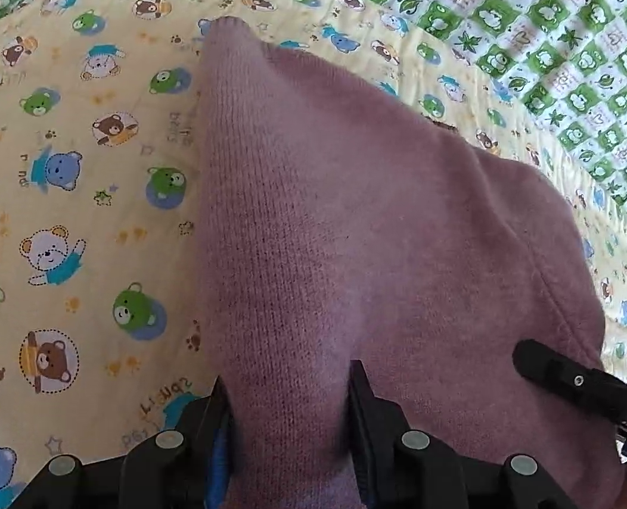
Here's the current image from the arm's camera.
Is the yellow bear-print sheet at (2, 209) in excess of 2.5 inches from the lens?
yes

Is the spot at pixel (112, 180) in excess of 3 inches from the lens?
yes

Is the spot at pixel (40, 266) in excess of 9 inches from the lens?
no

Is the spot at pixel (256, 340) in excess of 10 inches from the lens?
no

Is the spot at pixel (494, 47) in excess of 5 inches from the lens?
yes

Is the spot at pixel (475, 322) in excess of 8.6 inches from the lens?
no

